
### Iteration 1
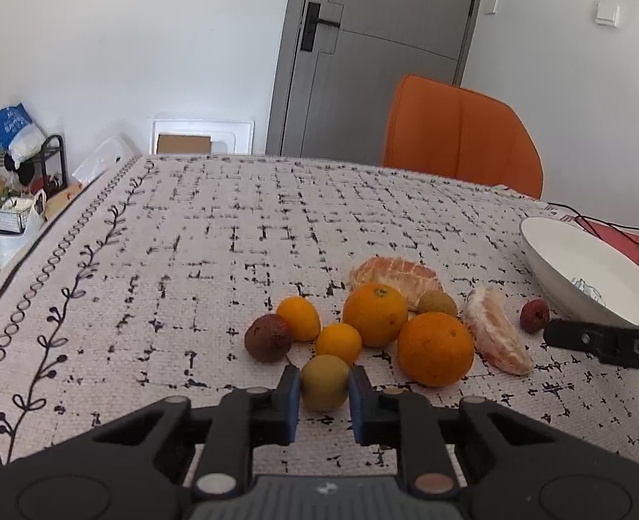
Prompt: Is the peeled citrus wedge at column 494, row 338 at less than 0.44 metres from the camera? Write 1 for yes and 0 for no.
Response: 1

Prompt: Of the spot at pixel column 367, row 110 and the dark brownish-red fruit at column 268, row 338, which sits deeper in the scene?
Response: It's the spot at pixel column 367, row 110.

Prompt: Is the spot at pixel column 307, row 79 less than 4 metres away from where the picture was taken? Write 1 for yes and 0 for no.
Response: 1


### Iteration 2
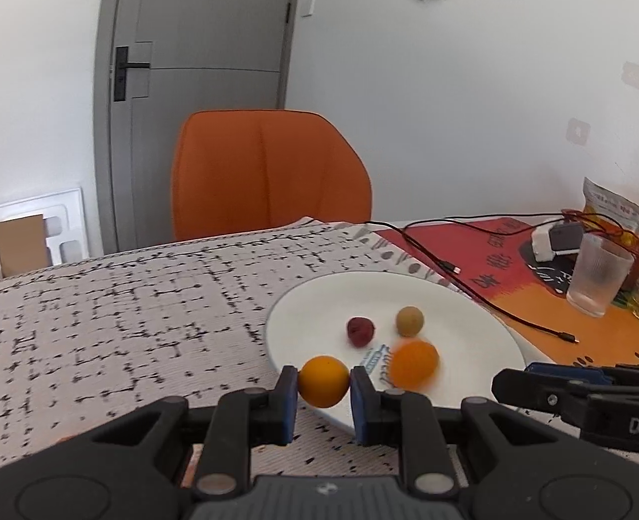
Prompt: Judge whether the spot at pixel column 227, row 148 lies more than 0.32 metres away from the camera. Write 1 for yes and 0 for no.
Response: 1

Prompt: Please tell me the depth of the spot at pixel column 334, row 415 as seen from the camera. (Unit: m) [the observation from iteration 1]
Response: About 0.163 metres.

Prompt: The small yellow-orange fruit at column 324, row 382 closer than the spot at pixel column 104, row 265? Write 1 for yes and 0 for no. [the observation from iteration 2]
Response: 1


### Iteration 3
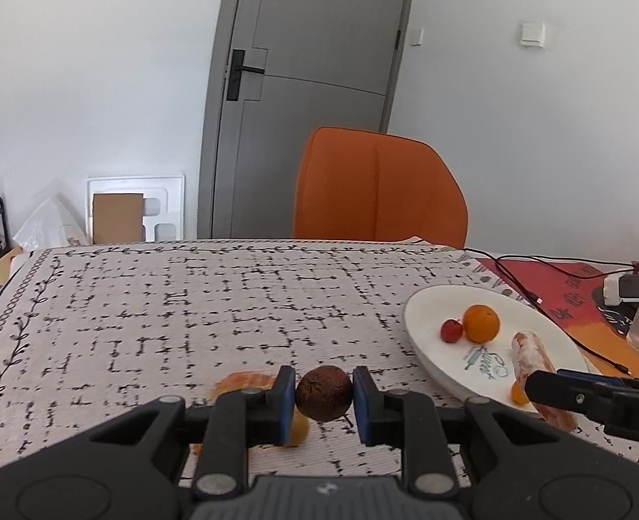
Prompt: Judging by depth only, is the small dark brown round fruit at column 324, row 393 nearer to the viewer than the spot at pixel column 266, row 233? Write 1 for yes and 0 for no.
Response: 1


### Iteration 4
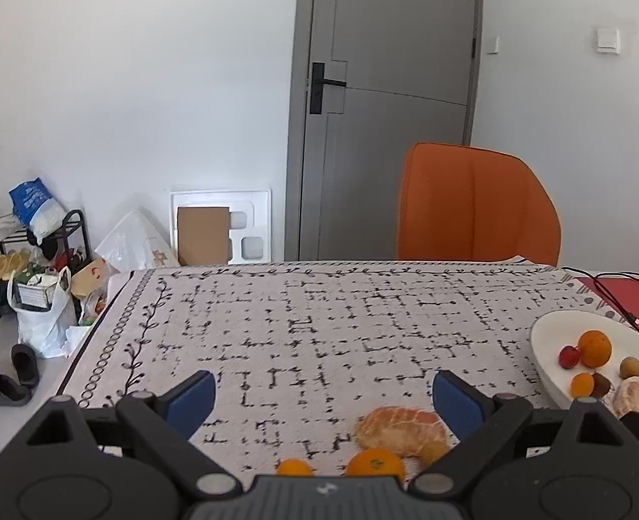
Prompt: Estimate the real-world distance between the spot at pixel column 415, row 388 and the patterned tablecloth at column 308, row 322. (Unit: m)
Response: roughly 0.132 metres

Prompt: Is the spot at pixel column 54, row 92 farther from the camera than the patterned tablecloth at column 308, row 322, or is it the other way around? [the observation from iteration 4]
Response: It would be the spot at pixel column 54, row 92.

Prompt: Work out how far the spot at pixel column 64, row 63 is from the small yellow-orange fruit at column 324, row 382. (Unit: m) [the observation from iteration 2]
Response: Approximately 1.597 metres.

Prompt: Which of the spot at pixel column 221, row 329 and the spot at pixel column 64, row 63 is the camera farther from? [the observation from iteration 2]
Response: Farther: the spot at pixel column 64, row 63

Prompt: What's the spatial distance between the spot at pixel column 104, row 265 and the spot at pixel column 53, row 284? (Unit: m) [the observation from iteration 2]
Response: Close to 0.068 metres.

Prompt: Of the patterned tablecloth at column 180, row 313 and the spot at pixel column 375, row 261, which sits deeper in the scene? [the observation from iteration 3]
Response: The spot at pixel column 375, row 261 lies farther out.

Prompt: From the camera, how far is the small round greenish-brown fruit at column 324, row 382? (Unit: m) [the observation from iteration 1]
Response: Close to 0.135 metres.

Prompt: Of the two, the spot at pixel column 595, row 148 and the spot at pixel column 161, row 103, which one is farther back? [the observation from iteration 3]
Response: The more distant is the spot at pixel column 161, row 103.

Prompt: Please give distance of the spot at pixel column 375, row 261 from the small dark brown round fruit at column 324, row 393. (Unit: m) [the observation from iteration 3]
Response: Around 0.410 metres.

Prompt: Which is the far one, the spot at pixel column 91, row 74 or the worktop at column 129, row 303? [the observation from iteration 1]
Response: The spot at pixel column 91, row 74.

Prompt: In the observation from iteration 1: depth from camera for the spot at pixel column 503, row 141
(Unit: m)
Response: 0.816 metres.

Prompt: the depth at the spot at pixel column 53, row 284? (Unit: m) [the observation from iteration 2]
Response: It's roughly 0.334 metres from the lens.

